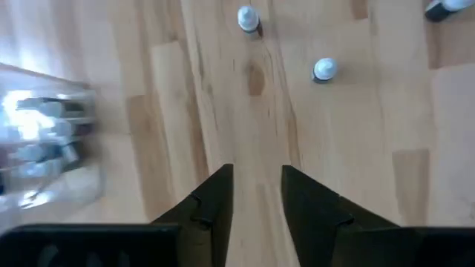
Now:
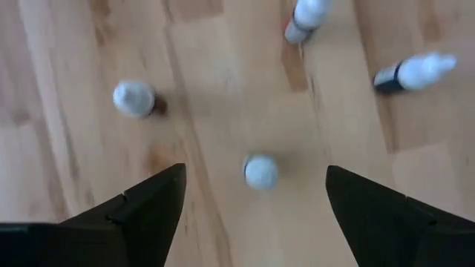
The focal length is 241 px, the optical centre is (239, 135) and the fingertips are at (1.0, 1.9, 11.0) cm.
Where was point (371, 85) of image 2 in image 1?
[422, 13]
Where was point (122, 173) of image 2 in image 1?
[230, 74]
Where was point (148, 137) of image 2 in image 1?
[248, 51]
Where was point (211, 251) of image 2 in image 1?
[284, 130]
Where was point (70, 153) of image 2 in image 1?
[199, 60]
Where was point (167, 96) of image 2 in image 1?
[263, 23]
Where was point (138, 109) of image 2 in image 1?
[250, 24]
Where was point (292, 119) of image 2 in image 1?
[351, 40]
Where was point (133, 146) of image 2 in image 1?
[238, 57]
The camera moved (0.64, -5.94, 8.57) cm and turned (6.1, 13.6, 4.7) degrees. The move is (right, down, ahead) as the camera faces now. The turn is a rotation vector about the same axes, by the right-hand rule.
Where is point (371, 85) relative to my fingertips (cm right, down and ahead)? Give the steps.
Match in image 1: (422, 13)
Lens distortion: small
With the camera's turn undone = (422, 13) rotated by (-6.1, -13.6, -4.7) degrees = (331, 47)
Disparity in x = 331 - 371 = -40 px
Pixels from centre = 331 - 239 = 92 px
Depth = (focal length * move right - pixels from centre * move ahead) / disparity = (241 * 0.64 - 92 * 8.57) / (-40) = (154.24 - 788.44) / (-40) = -634.2 / (-40) = 15.9 cm
Right of the camera = (x - centre x) * depth / focal length = (371 - 239) * 15.9 / 241 = 8.7 cm
Down from the camera = (y - centre y) * depth / focal length = (85 - 135) * 15.9 / 241 = -3.3 cm
From the fingertips = (right, down, depth) - fingertips = (8.7, -3.3, 15.9) - (1.0, 1.9, 11.0) = (7.7, -5.2, 4.9) cm
Between the fingers? no
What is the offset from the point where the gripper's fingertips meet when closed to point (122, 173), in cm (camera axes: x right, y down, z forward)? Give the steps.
Match in image 1: (230, 74)
Lens distortion: small
With the camera's turn undone = (230, 74) rotated by (-6.1, -13.6, -4.7) degrees = (168, 102)
Disparity in y = 102 - 173 = -71 px
Pixels from centre = 102 - 135 = -33 px
Depth = (focal length * move down - pixels from centre * move ahead) / disparity = (241 * (-5.94) - (-33) * 8.57) / (-71) = (-1431.54 - (-282.81)) / (-71) = -1148.73 / (-71) = 16.2 cm
Right of the camera = (x - centre x) * depth / focal length = (122 - 239) * 16.2 / 241 = -7.9 cm
Down from the camera = (y - centre y) * depth / focal length = (173 - 135) * 16.2 / 241 = 2.6 cm
From the fingertips = (right, down, depth) - fingertips = (-7.9, 2.6, 16.2) - (1.0, 1.9, 11.0) = (-8.9, 0.7, 5.2) cm
Between the fingers? no
